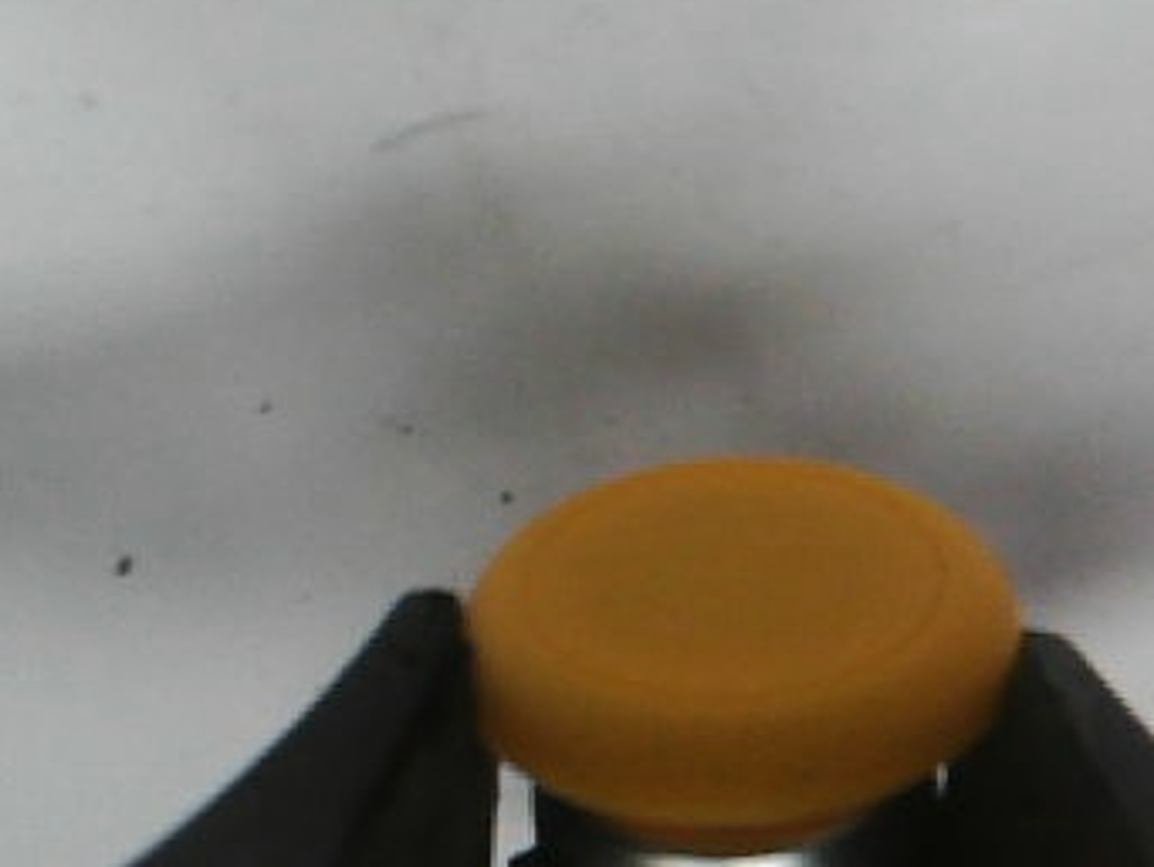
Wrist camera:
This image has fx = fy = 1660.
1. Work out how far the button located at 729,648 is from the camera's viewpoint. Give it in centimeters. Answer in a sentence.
The button located at 729,648 sits about 10.8 cm away.
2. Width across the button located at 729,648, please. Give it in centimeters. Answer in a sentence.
My estimate is 3.6 cm.
